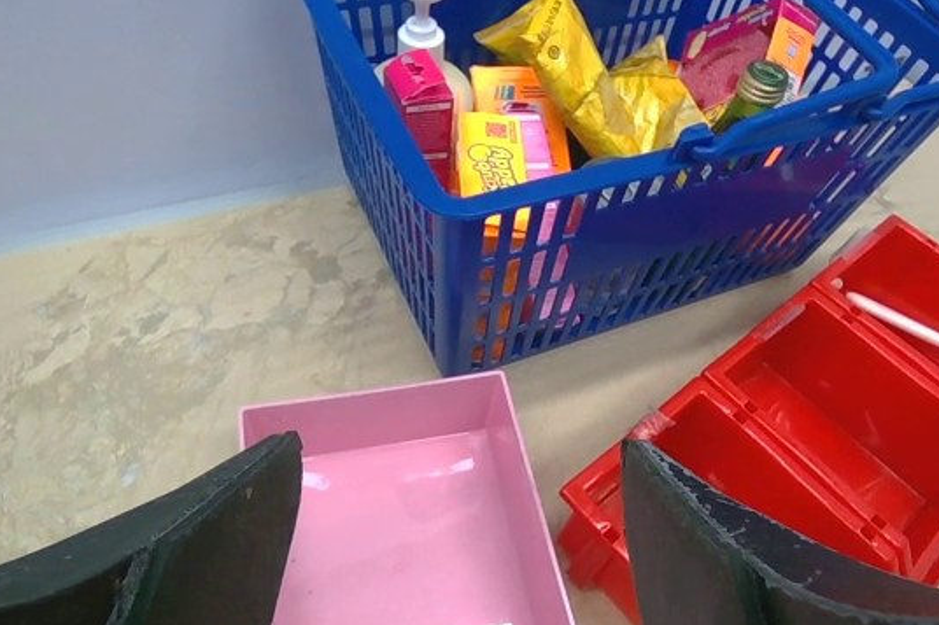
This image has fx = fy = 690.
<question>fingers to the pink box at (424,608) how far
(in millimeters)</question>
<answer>Around 270 mm to the pink box at (424,608).</answer>
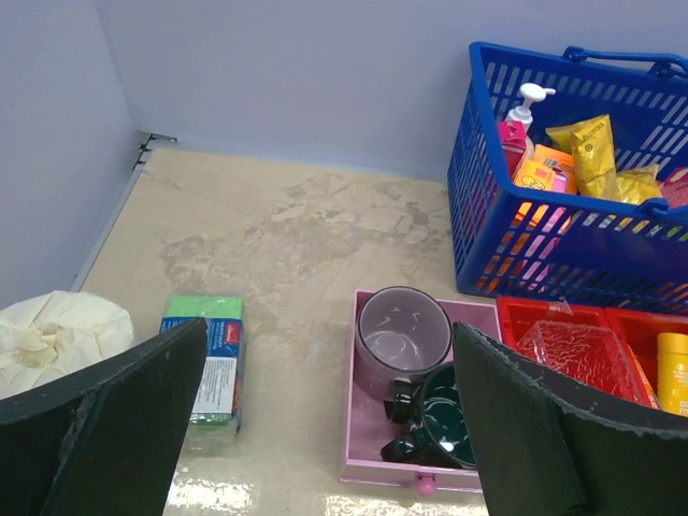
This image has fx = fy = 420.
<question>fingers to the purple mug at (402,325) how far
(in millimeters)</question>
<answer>Around 304 mm to the purple mug at (402,325).</answer>
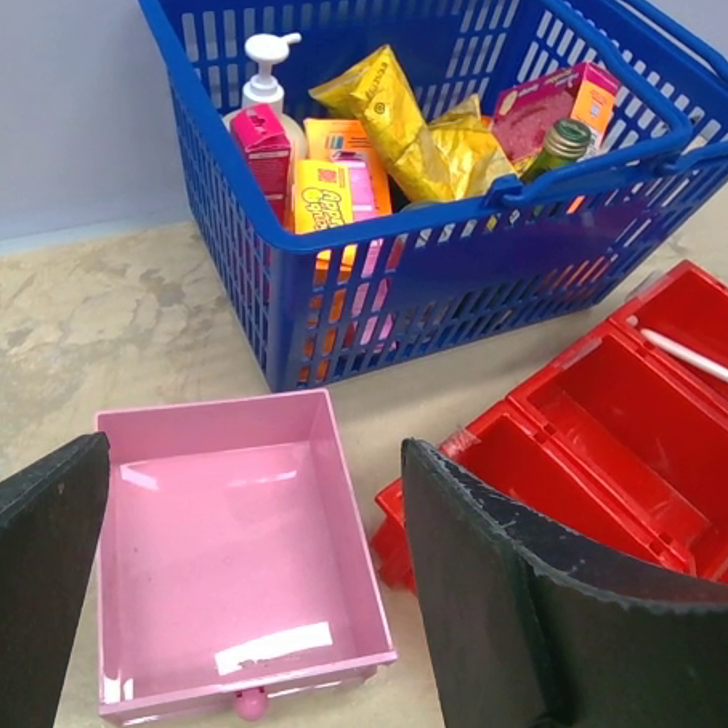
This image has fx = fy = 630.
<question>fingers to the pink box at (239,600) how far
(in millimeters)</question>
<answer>Around 279 mm to the pink box at (239,600).</answer>
